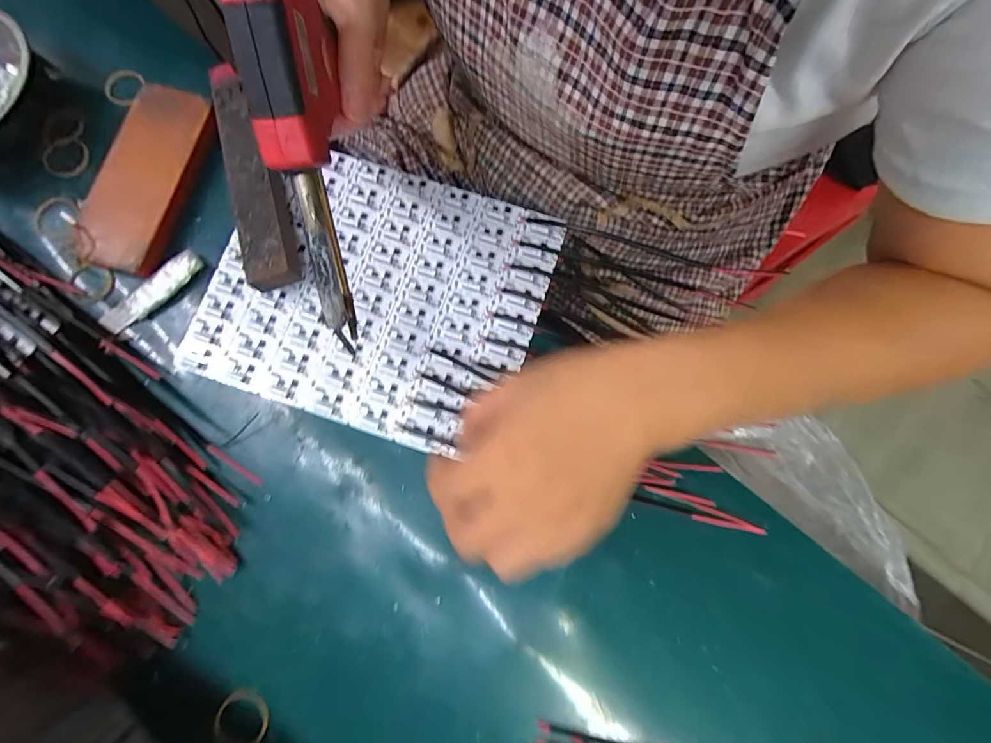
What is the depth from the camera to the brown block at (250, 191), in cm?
32.0
